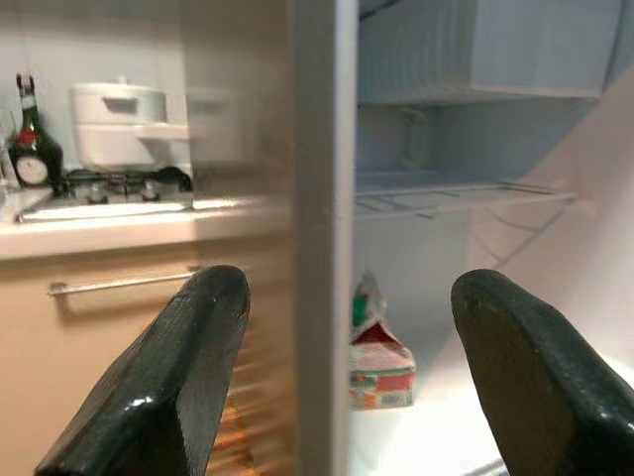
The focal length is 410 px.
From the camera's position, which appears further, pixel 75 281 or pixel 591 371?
pixel 75 281

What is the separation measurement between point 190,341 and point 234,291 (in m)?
0.024

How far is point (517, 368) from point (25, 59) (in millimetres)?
1100

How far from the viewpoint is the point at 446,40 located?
14.49 inches

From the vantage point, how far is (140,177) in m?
0.722

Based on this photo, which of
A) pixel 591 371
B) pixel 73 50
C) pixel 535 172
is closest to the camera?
pixel 591 371

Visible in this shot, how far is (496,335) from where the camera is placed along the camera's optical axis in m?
0.078

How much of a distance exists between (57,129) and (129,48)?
234 millimetres

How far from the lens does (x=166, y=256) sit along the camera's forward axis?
648 millimetres

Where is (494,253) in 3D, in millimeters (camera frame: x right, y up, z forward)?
(222, -17, 506)

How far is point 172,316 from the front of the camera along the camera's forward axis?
0.072m

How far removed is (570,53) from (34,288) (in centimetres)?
71.0

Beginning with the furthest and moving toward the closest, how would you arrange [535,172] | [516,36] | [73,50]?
[73,50]
[535,172]
[516,36]

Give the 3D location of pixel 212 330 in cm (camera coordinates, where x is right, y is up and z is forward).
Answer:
(-1.9, -1.6, 7.3)

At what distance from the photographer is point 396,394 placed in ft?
1.143

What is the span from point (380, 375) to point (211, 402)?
298 mm

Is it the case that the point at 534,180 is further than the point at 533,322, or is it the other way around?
the point at 534,180

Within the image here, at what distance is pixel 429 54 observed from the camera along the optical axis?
1.286 feet

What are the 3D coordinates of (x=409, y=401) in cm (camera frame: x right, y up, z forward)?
(8.1, -14.3, 35.7)

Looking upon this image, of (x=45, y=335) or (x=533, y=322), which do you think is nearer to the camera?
(x=533, y=322)

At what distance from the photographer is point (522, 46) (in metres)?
0.355

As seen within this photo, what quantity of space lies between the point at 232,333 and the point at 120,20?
99.7 cm

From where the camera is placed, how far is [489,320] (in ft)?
0.265
